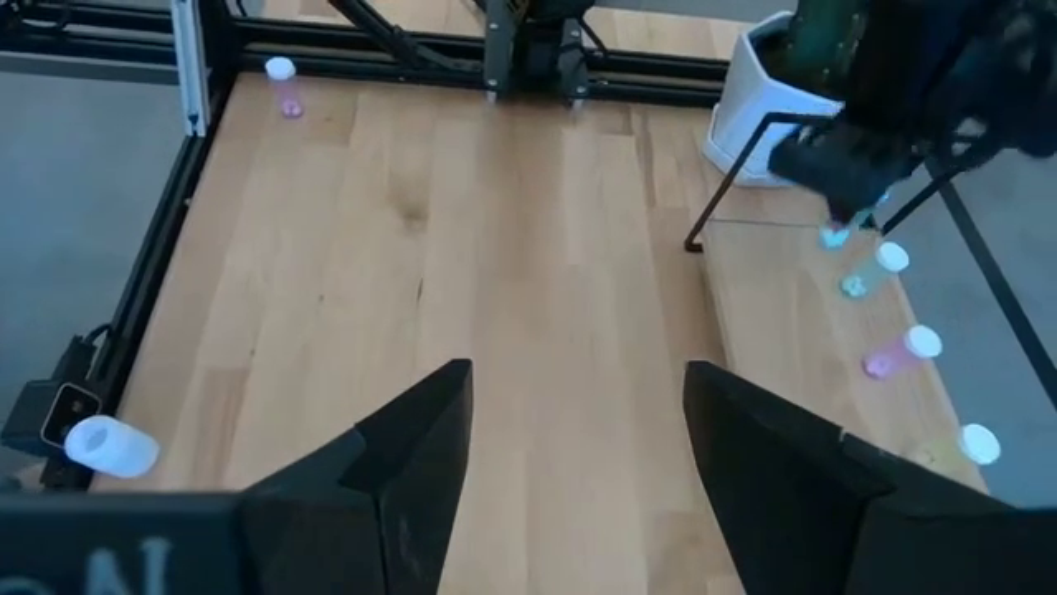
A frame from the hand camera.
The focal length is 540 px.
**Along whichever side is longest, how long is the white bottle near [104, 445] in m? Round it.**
0.06

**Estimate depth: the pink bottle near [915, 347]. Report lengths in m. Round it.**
0.42

